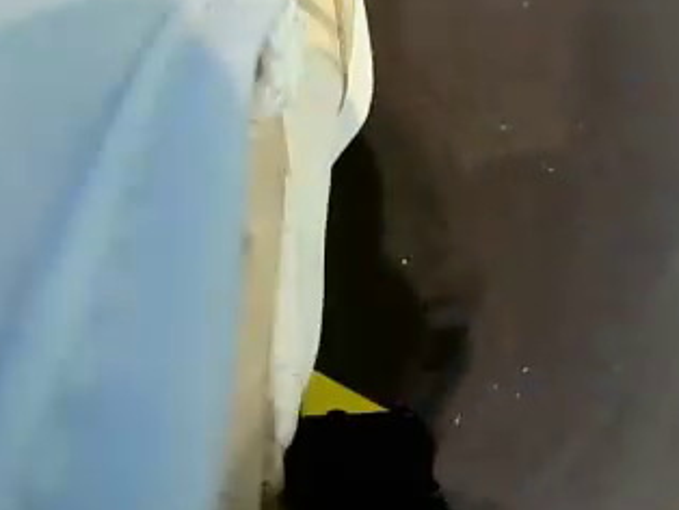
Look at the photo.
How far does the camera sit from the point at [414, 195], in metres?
Its depth is about 0.148 m.
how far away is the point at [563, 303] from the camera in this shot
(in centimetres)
Somewhere near 16.5 cm.
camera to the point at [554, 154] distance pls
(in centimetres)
15.2 cm from the camera.
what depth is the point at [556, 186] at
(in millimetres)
Roughly 154 mm from the viewpoint.
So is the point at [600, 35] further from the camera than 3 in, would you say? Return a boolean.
true
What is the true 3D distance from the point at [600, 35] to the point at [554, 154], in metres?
Roughly 0.056 m.
